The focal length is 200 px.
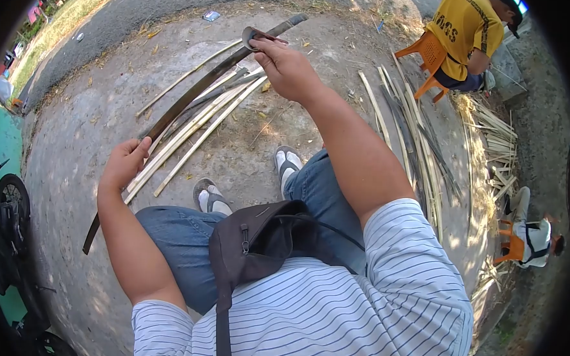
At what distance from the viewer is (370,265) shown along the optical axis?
238 millimetres

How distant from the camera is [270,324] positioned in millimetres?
206

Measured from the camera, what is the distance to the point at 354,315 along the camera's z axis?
0.175 metres

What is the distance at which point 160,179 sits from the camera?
0.661 meters

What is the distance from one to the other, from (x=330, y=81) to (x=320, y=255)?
2.665ft

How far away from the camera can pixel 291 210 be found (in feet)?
1.138

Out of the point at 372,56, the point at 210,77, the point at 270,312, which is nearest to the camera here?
the point at 270,312

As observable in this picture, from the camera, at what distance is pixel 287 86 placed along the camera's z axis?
286 mm

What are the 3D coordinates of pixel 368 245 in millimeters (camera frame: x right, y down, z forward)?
(123, 97, 259)

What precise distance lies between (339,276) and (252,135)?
63.1cm

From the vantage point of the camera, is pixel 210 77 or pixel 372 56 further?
pixel 372 56

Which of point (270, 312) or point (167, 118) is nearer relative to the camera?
point (270, 312)

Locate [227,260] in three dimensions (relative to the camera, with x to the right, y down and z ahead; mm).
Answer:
(-85, 122, 268)

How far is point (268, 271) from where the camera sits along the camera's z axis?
0.291 m

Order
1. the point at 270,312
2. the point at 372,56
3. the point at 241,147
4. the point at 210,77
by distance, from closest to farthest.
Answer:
the point at 270,312
the point at 210,77
the point at 241,147
the point at 372,56

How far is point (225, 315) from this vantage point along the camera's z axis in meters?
0.189

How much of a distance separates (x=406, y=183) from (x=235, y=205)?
23.31 inches

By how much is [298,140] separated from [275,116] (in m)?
0.137

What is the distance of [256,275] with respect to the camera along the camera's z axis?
11.15 inches

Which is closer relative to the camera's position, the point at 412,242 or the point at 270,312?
the point at 412,242

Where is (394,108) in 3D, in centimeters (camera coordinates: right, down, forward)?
(55.6, -35.8, 85.6)

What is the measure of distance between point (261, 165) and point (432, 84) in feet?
3.410

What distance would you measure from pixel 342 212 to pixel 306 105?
0.200 meters
